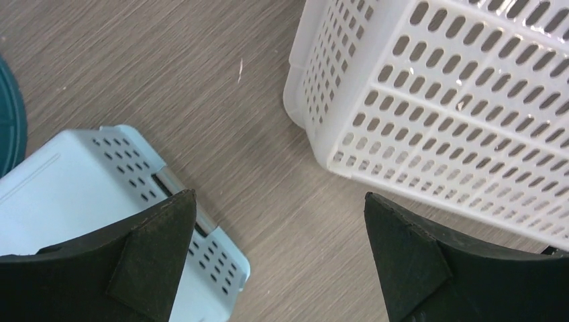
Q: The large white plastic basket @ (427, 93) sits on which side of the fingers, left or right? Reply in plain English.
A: I'm going with right.
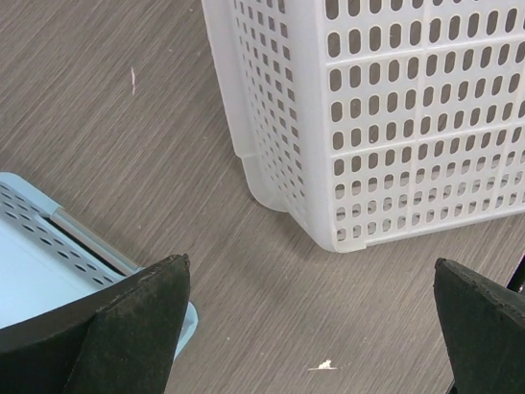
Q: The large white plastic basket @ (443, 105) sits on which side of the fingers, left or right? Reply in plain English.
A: I'm going with right.
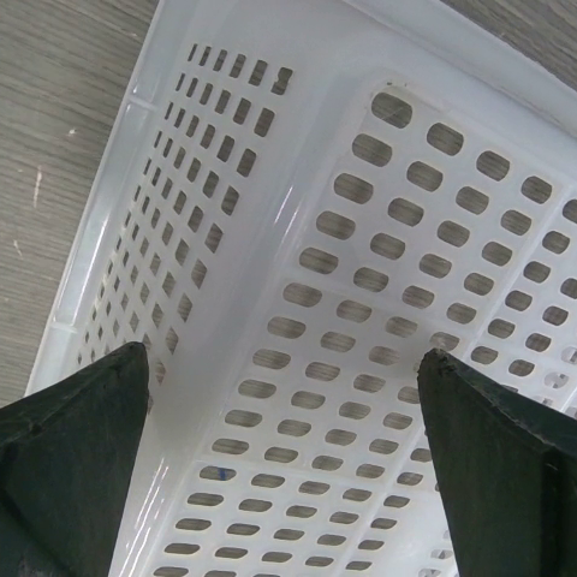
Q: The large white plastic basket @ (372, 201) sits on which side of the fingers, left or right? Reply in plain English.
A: I'm going with right.
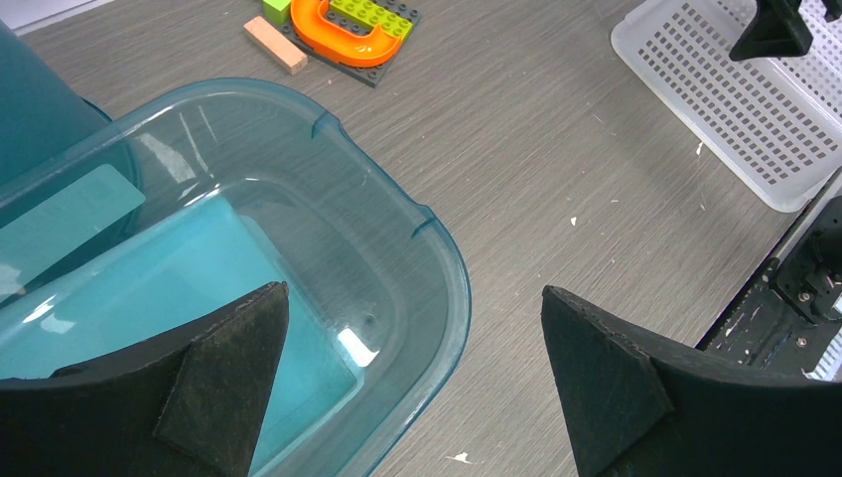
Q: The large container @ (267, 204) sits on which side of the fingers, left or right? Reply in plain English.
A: I'm going with left.
